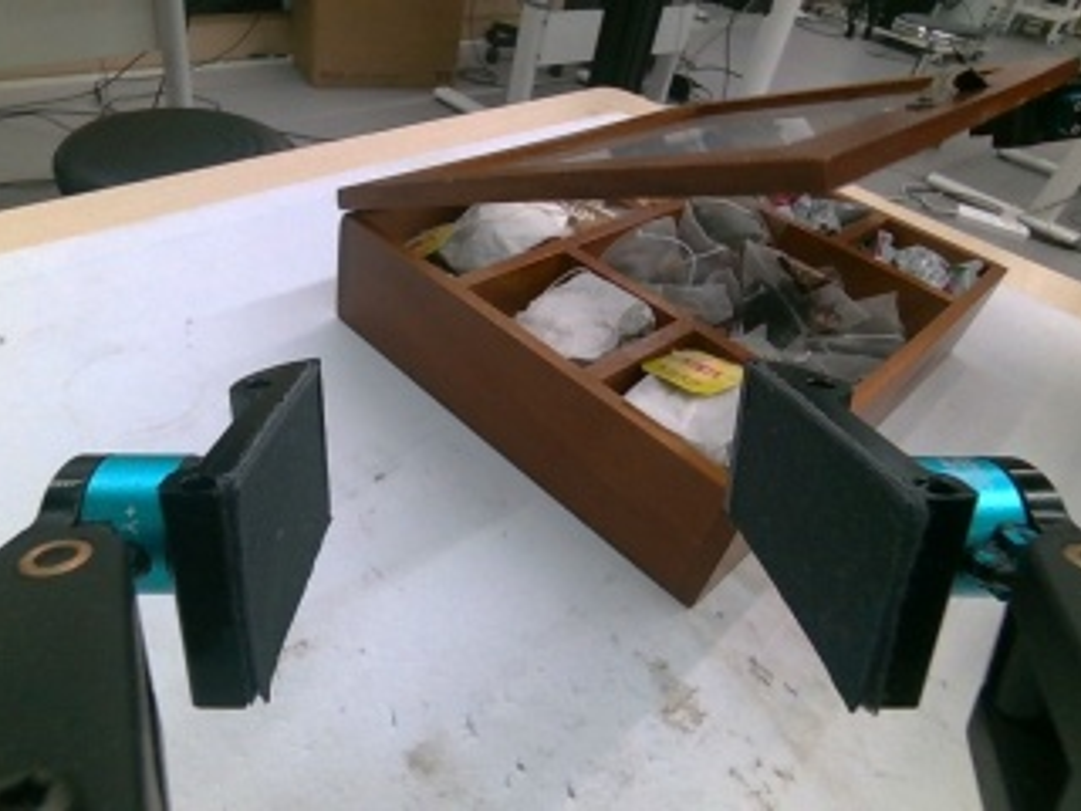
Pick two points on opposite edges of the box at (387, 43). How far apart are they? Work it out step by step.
Actual size ≈ 54.6 cm
Edge pixels: (295, 43), (457, 43)
Size in the image = 457 - 295 = 162 px
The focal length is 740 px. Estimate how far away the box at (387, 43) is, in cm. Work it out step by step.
Distance = focal length · actual size / size in the image = 740 · 54.6 / 162 = 249.4 cm
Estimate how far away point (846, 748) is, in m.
0.208
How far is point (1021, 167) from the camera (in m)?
2.682
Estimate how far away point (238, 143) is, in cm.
100.5
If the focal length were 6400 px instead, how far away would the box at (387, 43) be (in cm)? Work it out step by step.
Distance = focal length · actual size / size in the image = 6400 · 54.6 / 162 = 2157.0 cm
